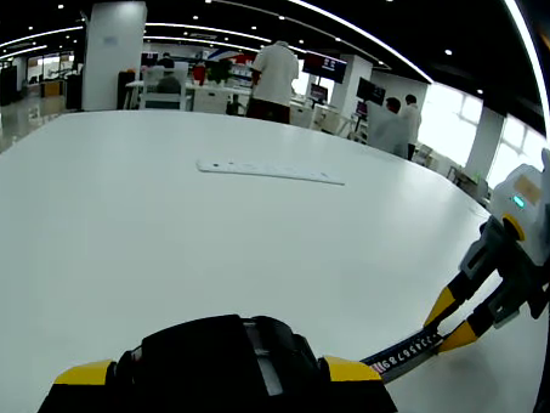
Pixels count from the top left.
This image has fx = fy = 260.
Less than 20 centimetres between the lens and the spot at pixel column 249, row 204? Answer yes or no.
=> No.
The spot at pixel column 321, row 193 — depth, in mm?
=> Around 430 millimetres.
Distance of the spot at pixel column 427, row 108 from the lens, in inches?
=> Estimated at 197.9 inches.
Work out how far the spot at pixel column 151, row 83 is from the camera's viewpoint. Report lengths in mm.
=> Estimated at 2462 millimetres.
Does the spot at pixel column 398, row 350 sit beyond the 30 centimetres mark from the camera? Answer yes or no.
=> No.
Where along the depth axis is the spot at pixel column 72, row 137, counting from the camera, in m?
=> Roughly 0.424 metres.
